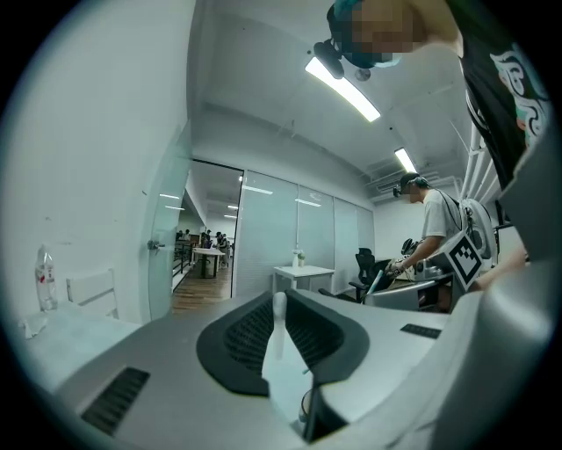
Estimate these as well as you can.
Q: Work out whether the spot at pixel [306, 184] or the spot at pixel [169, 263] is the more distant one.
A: spot at pixel [306, 184]
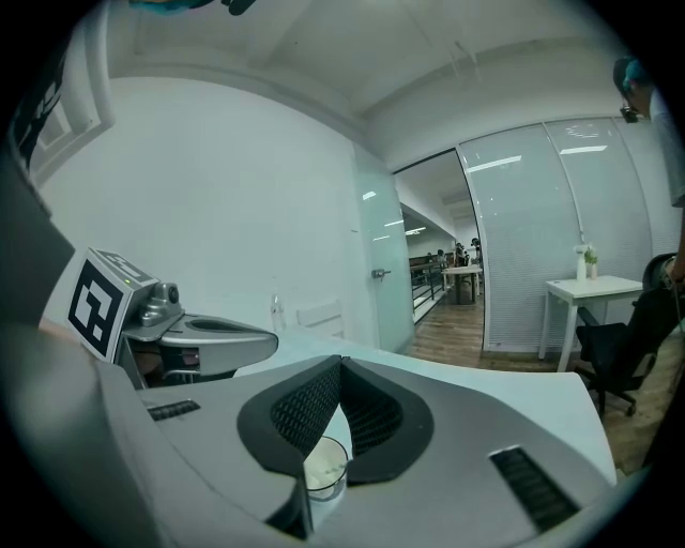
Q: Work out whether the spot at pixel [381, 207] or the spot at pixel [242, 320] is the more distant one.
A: spot at pixel [381, 207]
